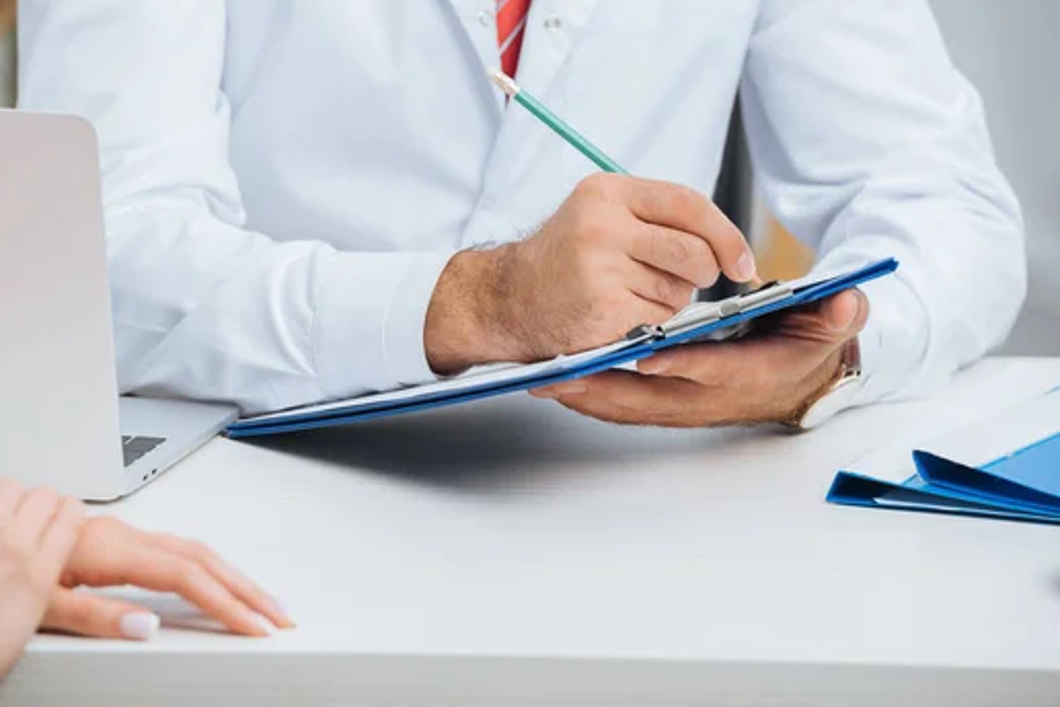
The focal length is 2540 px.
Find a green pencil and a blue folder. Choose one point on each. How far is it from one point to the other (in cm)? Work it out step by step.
Green pencil: at (555, 122), depth ≈ 116.2 cm
Blue folder: at (574, 364), depth ≈ 106.5 cm
Offset in the image plane ≈ 10.8 cm
Depth offset = 116.2 - 106.5 = 9.7 cm
Distance = √(offset in the image plane² + depth offset²) = √(10.8² + 9.7²) = 14.5 cm
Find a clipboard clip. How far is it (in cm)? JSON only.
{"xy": [711, 311], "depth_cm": 109.1}
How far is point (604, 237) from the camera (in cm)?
111.1
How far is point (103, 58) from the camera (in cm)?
137.5
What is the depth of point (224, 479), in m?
1.137
